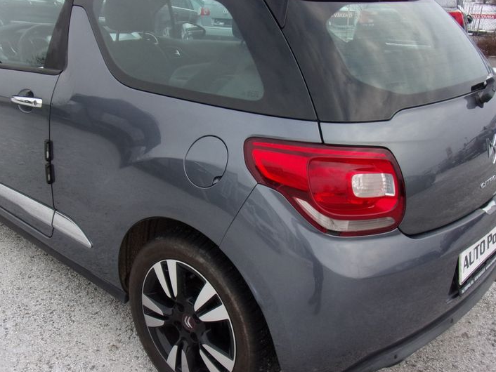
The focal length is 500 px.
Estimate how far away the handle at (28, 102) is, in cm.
193.0
